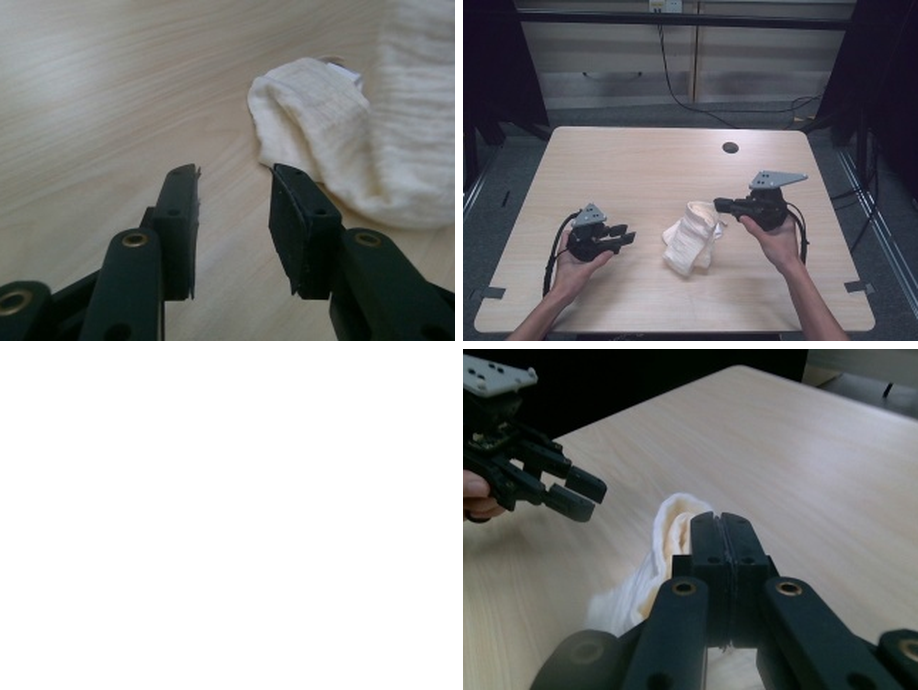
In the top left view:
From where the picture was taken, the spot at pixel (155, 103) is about 213 mm away.
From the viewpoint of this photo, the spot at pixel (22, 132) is 175 mm away.
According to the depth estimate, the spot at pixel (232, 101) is 231 mm from the camera.
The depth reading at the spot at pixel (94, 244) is 146 mm.
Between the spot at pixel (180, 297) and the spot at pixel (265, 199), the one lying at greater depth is the spot at pixel (265, 199).
